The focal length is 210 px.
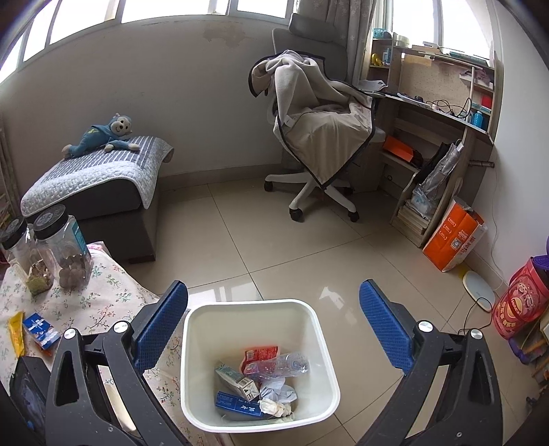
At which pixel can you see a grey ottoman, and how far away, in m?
(96, 192), 0.452 m

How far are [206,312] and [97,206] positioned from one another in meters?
0.494

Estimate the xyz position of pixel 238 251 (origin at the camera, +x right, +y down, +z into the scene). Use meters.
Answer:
(-0.144, 0.107, 0.821)

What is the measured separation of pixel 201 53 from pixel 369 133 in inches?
37.07

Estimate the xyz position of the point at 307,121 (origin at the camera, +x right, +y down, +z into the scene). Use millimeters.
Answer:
(124, -391, 735)

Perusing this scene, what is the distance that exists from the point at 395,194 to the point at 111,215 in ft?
5.478

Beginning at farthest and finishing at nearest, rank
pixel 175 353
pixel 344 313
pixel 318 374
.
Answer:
1. pixel 344 313
2. pixel 175 353
3. pixel 318 374

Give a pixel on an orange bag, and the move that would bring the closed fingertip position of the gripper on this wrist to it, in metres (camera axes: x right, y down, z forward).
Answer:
(453, 240), offset (0.842, 0.040, 0.605)

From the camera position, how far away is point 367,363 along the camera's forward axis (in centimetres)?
48.4

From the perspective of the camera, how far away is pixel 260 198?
1167mm

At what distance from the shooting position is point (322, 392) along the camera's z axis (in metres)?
0.252

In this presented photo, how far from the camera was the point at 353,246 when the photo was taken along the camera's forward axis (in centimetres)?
91.2

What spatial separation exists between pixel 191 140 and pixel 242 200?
46.3 centimetres

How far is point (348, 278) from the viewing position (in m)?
0.760

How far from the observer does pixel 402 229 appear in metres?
1.038

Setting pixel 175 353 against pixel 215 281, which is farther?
pixel 215 281

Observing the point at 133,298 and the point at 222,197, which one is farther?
the point at 222,197

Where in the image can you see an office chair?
[310, 53]

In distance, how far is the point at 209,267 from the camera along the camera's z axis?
73.9 centimetres

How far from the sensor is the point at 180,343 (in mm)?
347
